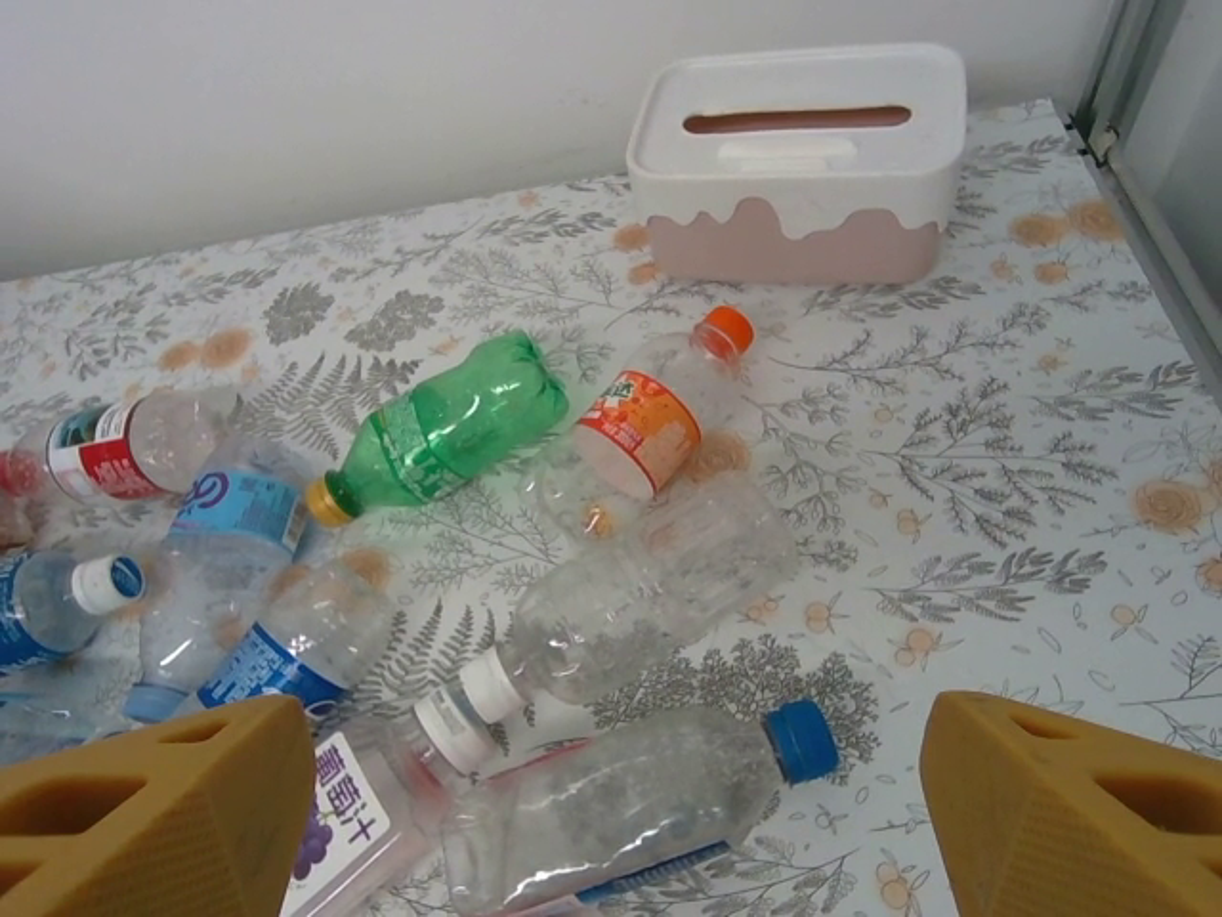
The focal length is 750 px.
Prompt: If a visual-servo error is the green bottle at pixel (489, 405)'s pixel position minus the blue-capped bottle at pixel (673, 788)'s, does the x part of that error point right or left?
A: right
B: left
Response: B

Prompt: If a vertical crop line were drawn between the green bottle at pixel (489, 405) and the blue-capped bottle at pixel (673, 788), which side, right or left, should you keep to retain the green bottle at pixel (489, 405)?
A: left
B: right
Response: A

